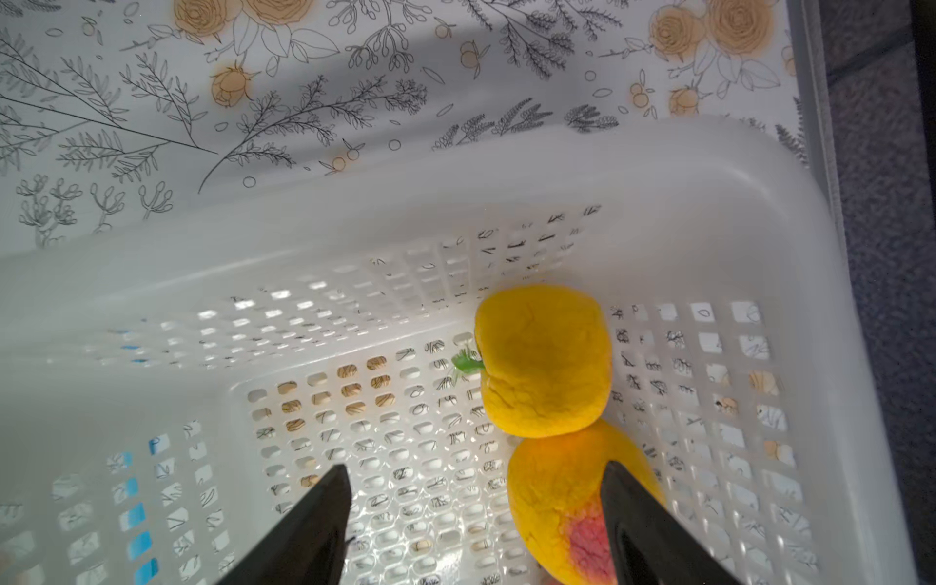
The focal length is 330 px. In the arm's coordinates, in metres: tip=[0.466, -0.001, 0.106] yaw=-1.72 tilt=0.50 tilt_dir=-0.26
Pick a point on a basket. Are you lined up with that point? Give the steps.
Basket: pixel (229, 348)
Where the gripper would land: (464, 396)
Gap right in the picture ≈ -0.101 m
Gap up in the picture ≈ 0.030 m
Picture right, in the arm's axes = (cos(yaw), sin(yaw)) = (cos(-1.72), sin(-1.72)) = (-0.149, -0.989)
Picture up, in the arm's axes = (-sin(yaw), cos(yaw)) = (0.989, -0.149)
Move = gap right × picture right + gap up × picture up = -0.101 × (-0.149, -0.989) + 0.030 × (0.989, -0.149) = (0.045, 0.095) m
New position = tip + move = (0.466, -0.001) + (0.045, 0.095) = (0.511, 0.094) m
Length of the move = √(0.045² + 0.095²) = 0.105 m
Lined up (within 0.02 m)? 0.105 ≥ 0.02, so no
